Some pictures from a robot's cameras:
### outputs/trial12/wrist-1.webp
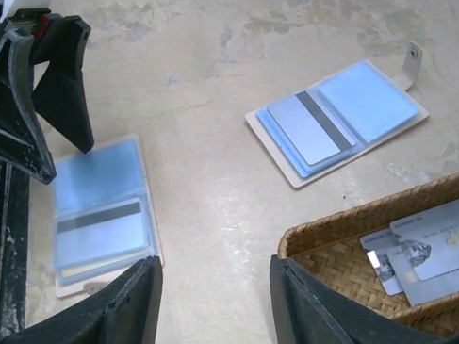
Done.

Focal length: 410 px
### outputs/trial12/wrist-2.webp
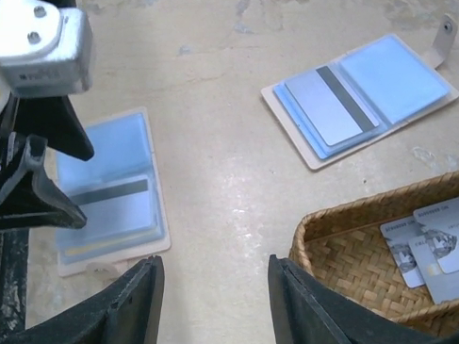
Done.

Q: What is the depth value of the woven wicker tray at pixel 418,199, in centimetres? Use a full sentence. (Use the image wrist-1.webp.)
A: Judging by eye, the woven wicker tray at pixel 418,199 is 33.1 centimetres from the camera.
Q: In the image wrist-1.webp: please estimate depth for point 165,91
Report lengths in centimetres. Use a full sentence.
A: Point 165,91 lies at roughly 49.2 centimetres from the camera.
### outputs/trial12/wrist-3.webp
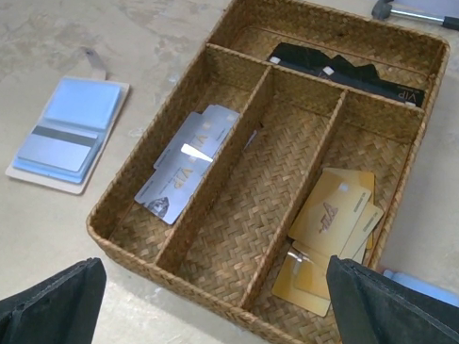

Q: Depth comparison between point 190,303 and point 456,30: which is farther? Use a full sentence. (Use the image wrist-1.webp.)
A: Depth comparison of point 190,303 and point 456,30: the farther is point 456,30.
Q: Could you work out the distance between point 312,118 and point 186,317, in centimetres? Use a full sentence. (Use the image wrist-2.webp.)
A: Point 312,118 and point 186,317 sit about 21.2 centimetres from each other.
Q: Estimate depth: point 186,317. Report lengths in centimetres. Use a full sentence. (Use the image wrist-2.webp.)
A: In camera coordinates, point 186,317 has a depth of 32.6 centimetres.
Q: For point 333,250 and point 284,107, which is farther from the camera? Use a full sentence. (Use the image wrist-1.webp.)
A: Ranking point 333,250 and point 284,107 by depth, the farther comes out as point 284,107.
